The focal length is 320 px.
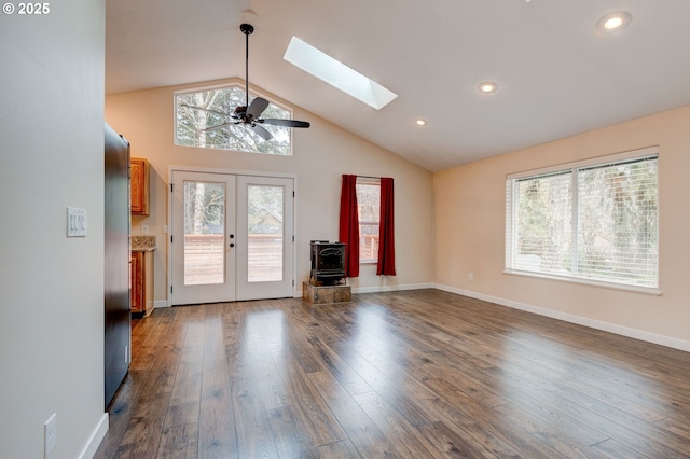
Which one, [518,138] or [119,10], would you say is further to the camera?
[518,138]

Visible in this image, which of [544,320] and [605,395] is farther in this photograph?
[544,320]

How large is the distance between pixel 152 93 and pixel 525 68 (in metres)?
5.10

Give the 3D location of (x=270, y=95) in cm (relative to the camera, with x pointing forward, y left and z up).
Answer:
(561, 131, 235)

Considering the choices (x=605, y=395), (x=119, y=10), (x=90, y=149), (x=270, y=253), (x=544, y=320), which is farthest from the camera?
(x=270, y=253)

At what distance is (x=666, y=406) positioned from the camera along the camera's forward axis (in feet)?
7.02

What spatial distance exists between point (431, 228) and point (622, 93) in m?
3.88

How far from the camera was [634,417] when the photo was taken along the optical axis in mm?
2023

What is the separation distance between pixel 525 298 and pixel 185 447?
4.72 m

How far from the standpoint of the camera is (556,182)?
4.51 meters

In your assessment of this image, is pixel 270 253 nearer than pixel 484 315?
No

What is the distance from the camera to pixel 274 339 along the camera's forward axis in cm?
345

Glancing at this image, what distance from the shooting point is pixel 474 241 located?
226 inches

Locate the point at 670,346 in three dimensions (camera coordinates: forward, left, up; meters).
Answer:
(3.27, -3.32, -1.20)

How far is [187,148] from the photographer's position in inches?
199

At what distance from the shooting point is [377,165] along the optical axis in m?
6.27

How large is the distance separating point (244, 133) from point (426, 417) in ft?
16.0

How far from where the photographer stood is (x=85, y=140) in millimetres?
1596

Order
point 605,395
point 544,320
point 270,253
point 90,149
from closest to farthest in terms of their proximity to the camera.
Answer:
point 90,149
point 605,395
point 544,320
point 270,253

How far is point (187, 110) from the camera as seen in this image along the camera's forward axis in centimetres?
514

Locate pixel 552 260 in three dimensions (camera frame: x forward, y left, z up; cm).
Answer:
(455, -295, -44)

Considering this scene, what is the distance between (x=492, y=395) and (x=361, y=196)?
4384mm

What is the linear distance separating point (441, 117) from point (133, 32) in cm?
395
